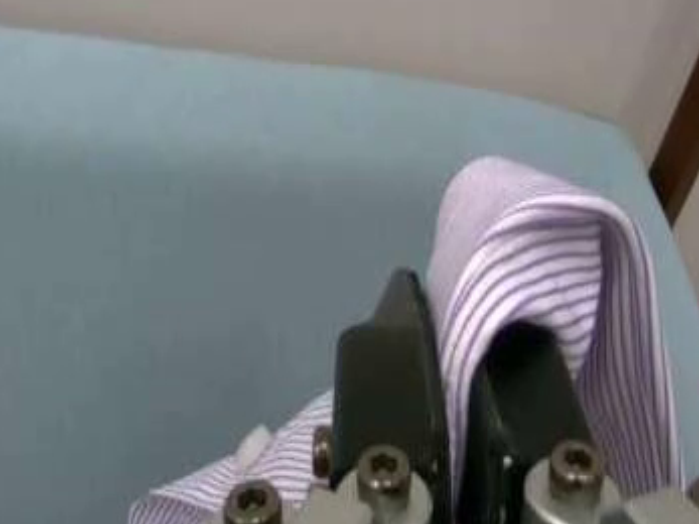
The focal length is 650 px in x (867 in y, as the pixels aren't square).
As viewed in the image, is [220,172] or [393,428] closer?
[393,428]

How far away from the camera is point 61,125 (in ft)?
1.618

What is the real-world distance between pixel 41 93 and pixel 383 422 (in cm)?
45.8

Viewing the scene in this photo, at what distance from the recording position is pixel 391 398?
10.9 cm

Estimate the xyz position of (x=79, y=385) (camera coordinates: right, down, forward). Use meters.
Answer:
(-0.234, 0.081, 0.568)

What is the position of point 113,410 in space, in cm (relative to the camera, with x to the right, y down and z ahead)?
(-21.2, 10.0, 58.9)

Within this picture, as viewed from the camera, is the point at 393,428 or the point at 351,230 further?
the point at 351,230

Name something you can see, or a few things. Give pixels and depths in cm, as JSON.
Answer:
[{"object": "folded collar", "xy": [561, 263], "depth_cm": 12.5}]

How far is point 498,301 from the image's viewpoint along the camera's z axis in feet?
0.391

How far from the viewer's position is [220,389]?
0.619 m

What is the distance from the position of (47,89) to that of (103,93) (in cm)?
3.8

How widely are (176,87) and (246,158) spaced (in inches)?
2.69

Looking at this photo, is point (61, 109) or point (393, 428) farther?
point (61, 109)

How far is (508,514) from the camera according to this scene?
0.099 metres

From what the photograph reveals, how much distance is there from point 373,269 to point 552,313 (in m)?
0.489

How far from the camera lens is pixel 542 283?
0.404ft

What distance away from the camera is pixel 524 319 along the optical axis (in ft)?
0.400

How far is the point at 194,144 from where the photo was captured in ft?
1.740
